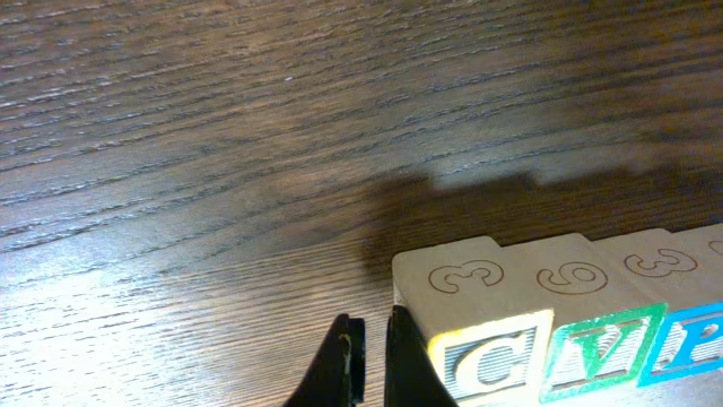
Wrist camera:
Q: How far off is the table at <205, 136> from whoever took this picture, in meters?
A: Roughly 0.080 meters.
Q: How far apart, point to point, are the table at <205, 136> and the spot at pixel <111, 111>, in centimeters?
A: That's roughly 1.9 centimeters.
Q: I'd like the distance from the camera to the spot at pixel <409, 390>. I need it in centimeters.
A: It's roughly 6.1 centimeters from the lens.
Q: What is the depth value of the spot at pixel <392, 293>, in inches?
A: Depth: 4.3 inches.
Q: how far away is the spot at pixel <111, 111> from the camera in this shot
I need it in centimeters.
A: 7.5 centimeters, roughly.
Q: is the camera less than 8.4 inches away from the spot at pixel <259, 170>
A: yes
